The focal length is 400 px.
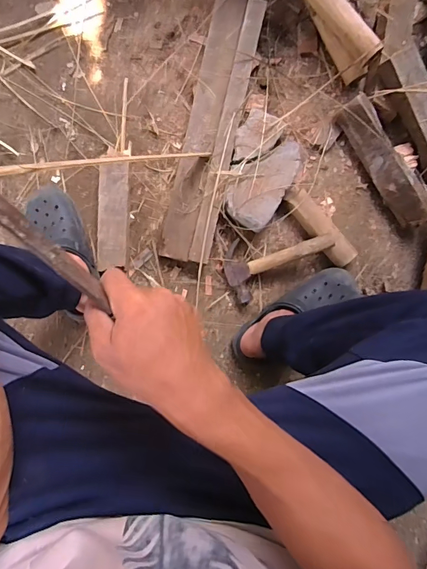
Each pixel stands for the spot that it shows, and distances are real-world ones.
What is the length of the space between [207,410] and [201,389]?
15 millimetres

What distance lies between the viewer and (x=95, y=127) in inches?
31.39

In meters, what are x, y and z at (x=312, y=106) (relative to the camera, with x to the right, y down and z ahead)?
(0.202, -0.375, 0.836)

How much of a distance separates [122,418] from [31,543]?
5.53 inches

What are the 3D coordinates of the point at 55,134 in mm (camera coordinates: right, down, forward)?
(-338, -321, 799)

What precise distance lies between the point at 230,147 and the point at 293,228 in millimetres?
212

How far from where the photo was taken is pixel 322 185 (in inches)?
32.93

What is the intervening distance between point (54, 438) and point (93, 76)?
713 millimetres

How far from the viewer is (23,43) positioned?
2.502ft

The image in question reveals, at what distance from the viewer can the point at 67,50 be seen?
777mm

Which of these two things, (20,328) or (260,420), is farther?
(20,328)

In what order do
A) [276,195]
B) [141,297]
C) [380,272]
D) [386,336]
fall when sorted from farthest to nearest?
[380,272] → [276,195] → [386,336] → [141,297]

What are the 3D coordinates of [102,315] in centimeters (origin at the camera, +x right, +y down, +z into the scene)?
(-9.0, 2.4, 31.0)

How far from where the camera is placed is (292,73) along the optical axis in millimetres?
839

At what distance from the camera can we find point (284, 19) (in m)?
0.819

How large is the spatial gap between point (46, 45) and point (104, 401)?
74.7cm

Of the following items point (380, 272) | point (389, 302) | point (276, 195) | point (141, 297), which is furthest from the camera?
point (380, 272)

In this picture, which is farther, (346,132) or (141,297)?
(346,132)

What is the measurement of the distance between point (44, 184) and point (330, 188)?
0.605 meters

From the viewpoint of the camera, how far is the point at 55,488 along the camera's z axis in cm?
40.5

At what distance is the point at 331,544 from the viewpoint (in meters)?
0.318

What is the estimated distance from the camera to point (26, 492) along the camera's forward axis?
38.9 cm

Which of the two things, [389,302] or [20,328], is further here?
[20,328]
